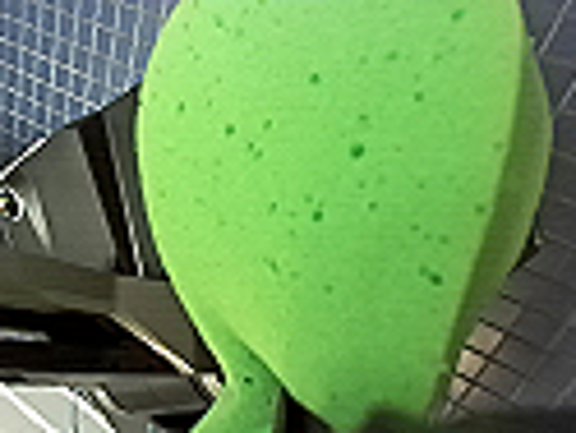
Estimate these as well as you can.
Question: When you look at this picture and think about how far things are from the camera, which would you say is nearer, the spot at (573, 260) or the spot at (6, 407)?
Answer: The spot at (573, 260).

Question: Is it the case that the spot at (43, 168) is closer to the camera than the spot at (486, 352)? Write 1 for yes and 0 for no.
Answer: 1

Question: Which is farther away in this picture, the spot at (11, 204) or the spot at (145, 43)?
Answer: The spot at (145, 43).

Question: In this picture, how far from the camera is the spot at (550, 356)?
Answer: Roughly 62.5 centimeters.

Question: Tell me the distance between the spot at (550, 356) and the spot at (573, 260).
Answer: Roughly 15.4 centimeters.

